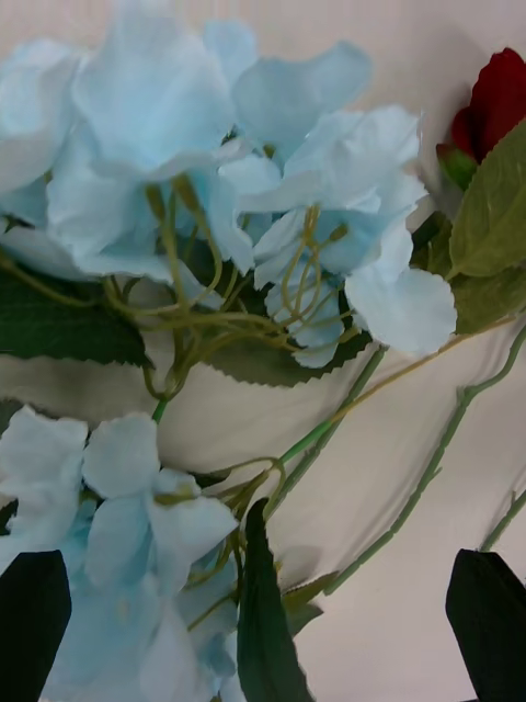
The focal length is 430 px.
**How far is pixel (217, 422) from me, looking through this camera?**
Roughly 212 mm.

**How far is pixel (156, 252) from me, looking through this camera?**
Roughly 119 mm.

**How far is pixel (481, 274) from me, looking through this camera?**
Roughly 187 mm.

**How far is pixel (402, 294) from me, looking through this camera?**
Roughly 152 mm.

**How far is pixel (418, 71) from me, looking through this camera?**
Roughly 186 mm.

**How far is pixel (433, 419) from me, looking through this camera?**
Roughly 271 mm.

